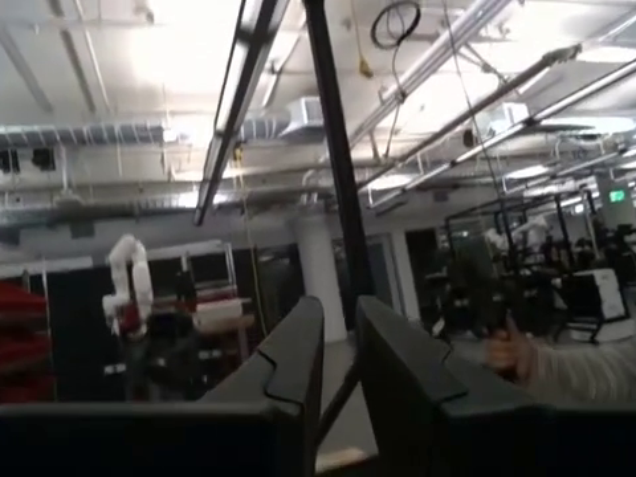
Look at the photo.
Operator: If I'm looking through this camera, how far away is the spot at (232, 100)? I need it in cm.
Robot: approx. 275.9 cm
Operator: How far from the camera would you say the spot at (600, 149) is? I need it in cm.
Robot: approx. 530.9 cm
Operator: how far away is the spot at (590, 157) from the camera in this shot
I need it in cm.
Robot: approx. 527.5 cm
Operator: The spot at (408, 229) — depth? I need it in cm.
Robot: approx. 488.5 cm
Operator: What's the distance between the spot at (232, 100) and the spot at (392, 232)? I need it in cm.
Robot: approx. 264.1 cm
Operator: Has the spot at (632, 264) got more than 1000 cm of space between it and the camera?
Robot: nope
